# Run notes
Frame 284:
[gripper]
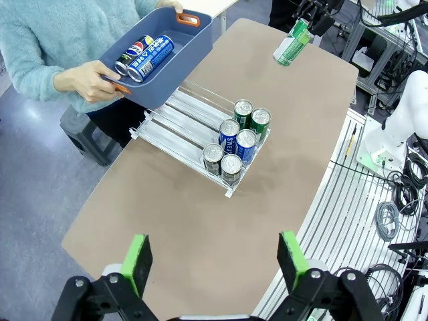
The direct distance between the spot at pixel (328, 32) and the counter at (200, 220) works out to 2.632 metres.
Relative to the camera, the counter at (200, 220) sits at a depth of 0.663 metres.
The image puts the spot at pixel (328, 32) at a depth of 2.245 metres.
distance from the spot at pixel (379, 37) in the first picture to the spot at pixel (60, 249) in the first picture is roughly 3.188 metres
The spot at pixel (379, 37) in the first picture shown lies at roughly 1.597 metres from the camera.
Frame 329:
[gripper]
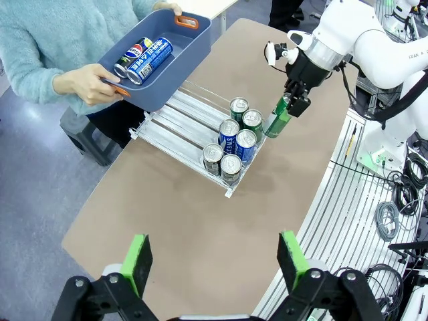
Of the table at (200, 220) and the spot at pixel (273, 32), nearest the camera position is the table at (200, 220).
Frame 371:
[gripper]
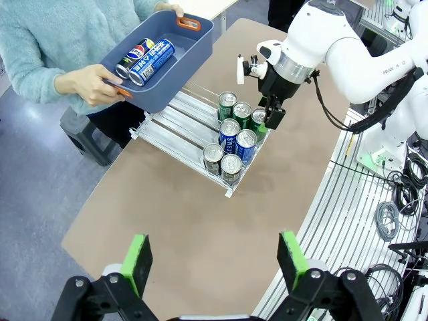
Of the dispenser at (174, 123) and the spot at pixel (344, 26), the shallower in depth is the spot at pixel (344, 26).
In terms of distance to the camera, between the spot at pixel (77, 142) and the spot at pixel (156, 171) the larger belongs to the spot at pixel (77, 142).
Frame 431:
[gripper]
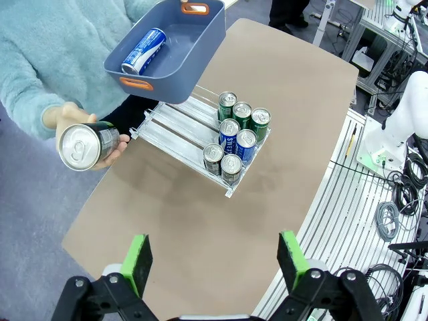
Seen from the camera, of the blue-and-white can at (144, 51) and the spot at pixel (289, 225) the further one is the spot at pixel (289, 225).
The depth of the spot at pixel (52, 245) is 1.472 metres.
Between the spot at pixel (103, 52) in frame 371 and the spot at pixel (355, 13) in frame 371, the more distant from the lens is the spot at pixel (355, 13) in frame 371.
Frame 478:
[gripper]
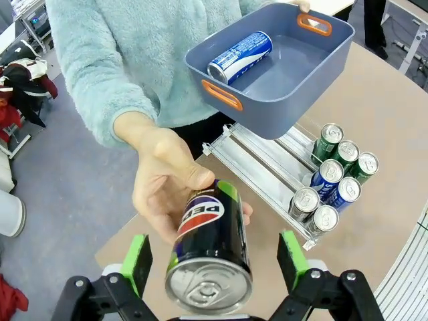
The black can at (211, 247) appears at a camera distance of 0.118 metres.
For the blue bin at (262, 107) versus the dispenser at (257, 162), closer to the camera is the blue bin.
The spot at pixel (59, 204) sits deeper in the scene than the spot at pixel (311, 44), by 1.256 metres.
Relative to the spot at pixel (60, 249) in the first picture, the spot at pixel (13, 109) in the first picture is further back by 0.540 metres.
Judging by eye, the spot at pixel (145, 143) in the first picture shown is 0.757 metres from the camera.
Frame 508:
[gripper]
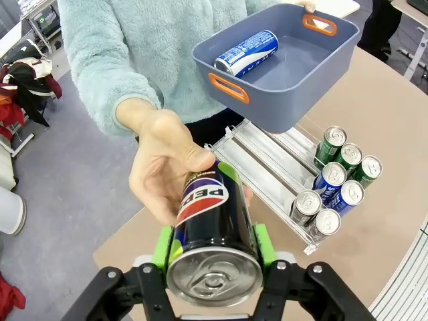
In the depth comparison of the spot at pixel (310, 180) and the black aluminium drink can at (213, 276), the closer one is the black aluminium drink can at (213, 276).
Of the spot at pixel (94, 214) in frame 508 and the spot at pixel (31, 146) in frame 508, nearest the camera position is the spot at pixel (94, 214) in frame 508.
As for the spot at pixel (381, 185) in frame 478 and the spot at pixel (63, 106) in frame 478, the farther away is the spot at pixel (63, 106) in frame 478.
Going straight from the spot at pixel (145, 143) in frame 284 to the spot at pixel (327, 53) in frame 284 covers 0.840 metres.
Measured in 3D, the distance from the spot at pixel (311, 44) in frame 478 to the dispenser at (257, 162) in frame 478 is 0.325 metres.
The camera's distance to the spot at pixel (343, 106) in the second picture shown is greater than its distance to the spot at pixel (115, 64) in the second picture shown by 0.263 metres.
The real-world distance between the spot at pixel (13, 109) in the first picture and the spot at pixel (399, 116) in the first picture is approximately 3.256 metres.
